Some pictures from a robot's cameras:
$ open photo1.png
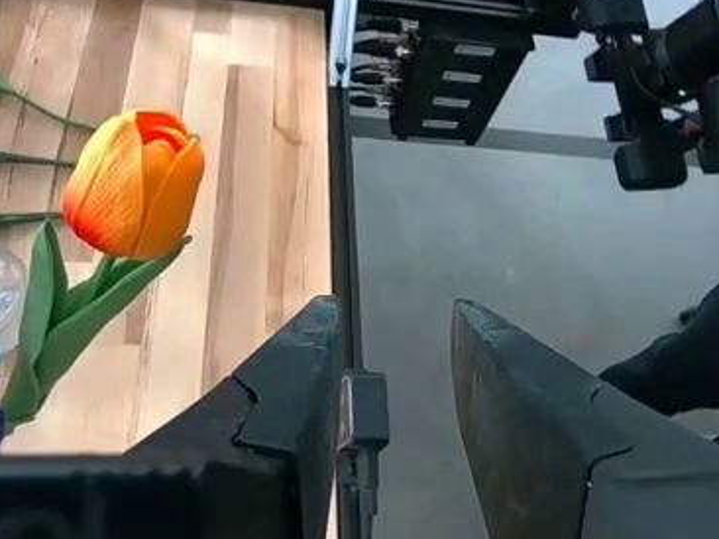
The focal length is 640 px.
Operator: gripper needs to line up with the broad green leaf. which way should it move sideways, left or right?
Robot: Left.
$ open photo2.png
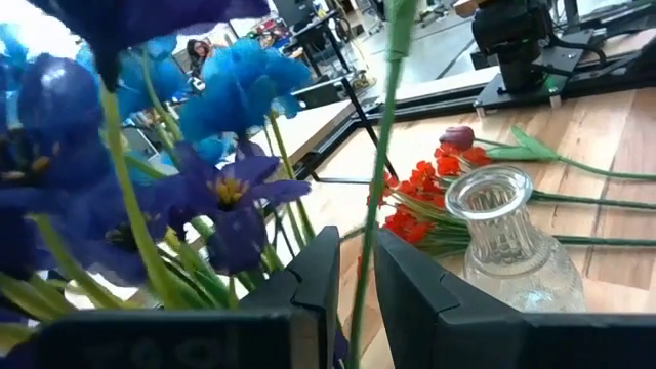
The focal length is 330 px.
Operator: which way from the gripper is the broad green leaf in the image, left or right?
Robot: Right.
